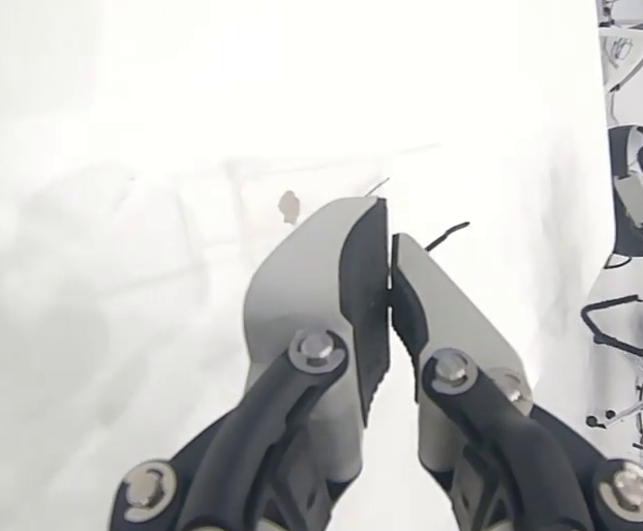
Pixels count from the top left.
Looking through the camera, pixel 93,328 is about 158 mm away.
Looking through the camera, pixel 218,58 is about 185 mm away.
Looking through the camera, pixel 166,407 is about 176 mm away.
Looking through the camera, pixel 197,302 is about 184 mm away.
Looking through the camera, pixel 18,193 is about 141 mm away.
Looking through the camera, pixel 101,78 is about 155 mm away.
